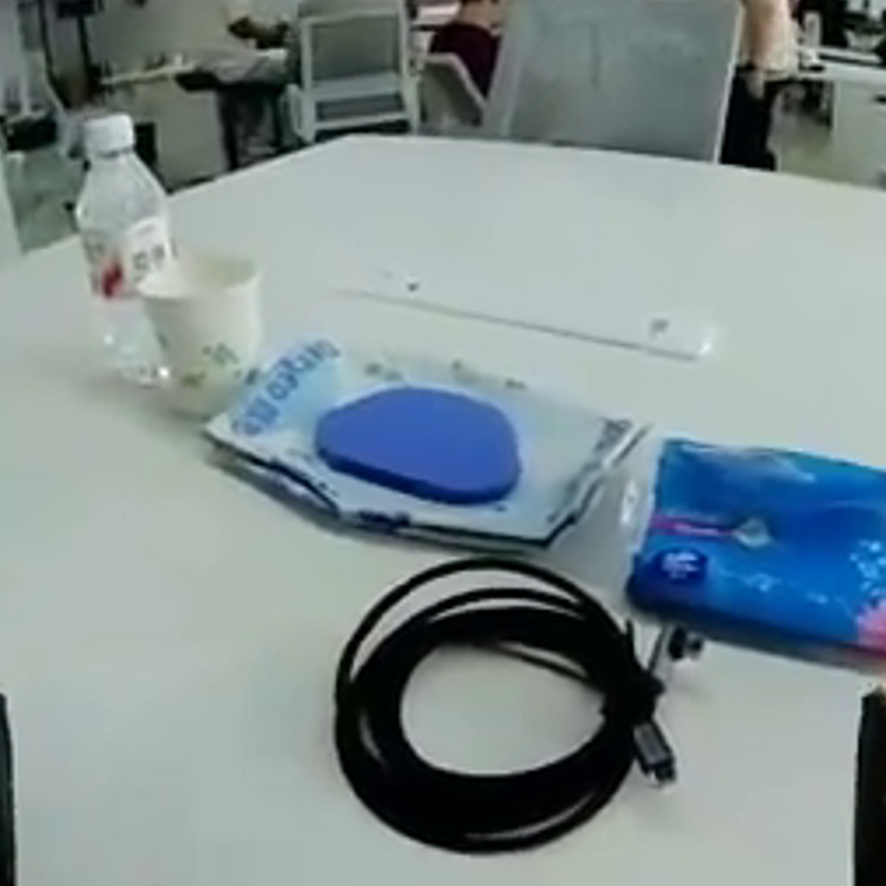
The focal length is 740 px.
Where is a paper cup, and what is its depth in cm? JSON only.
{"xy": [201, 299], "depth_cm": 40.2}
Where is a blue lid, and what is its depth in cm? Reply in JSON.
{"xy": [411, 439], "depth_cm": 38.3}
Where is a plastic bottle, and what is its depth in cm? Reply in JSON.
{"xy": [124, 204], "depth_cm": 44.1}
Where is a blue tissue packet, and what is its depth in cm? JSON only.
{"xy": [800, 544], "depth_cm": 27.2}
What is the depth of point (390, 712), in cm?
24.1
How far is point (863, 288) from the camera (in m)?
0.56
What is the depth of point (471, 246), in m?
0.69
